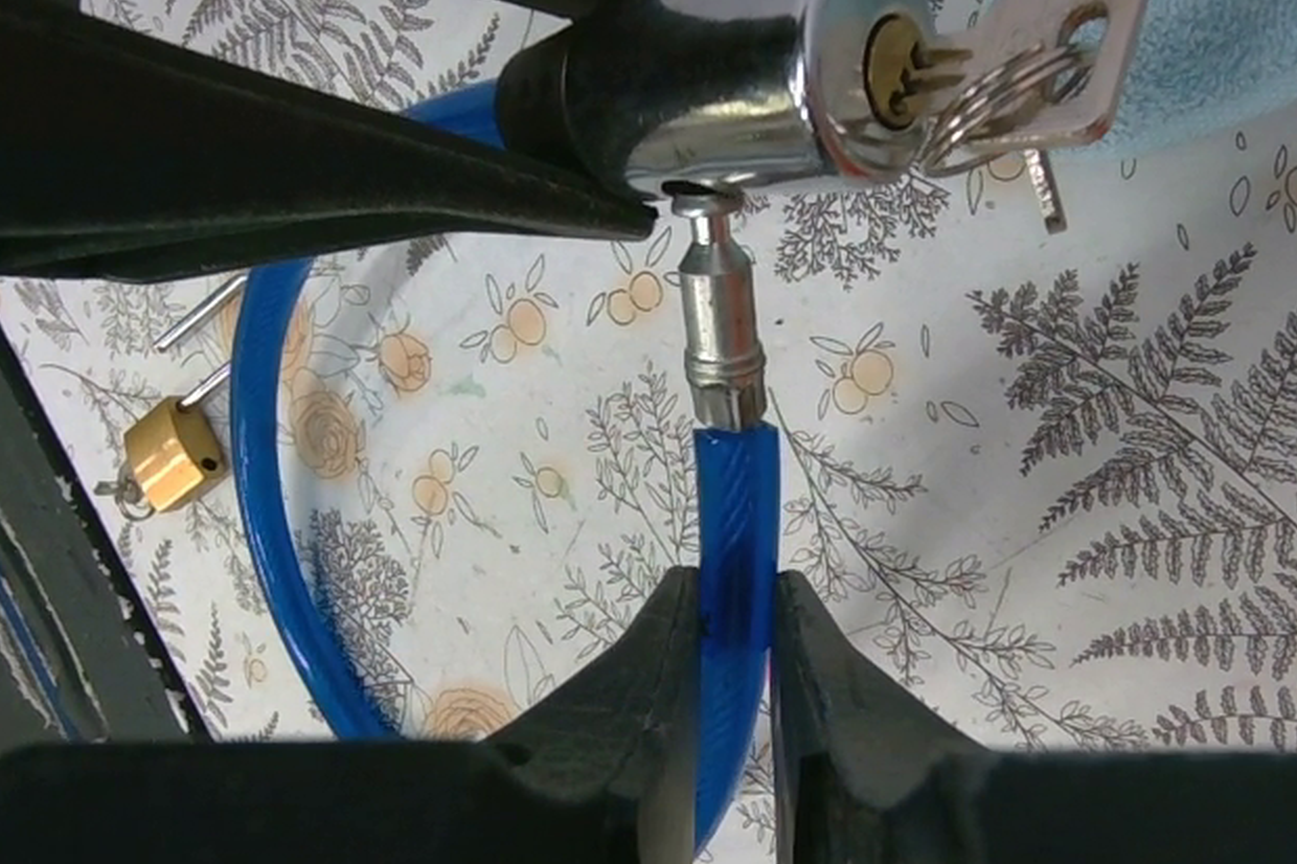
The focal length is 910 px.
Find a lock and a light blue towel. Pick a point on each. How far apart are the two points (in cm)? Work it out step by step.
Lock: pixel (176, 463), depth ~ 28.4 cm
Light blue towel: pixel (1260, 34), depth ~ 14.7 cm
Offset in the image plane ~ 27.2 cm
Depth offset = 28.4 - 14.7 = 13.7 cm
Distance = sqrt(offset in the image plane**2 + depth offset**2) = sqrt(27.2**2 + 13.7**2) = 30.5 cm
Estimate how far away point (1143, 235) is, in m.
0.181
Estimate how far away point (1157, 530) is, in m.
0.188
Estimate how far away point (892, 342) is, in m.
0.204
